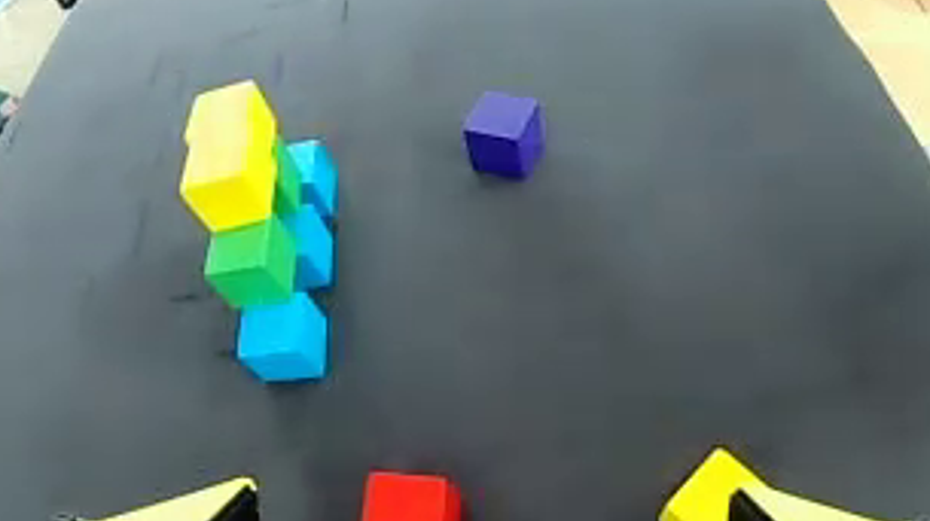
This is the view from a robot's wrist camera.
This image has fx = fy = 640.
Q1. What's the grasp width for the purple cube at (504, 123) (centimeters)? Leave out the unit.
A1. 3.8

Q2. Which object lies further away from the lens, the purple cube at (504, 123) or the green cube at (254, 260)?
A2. purple cube

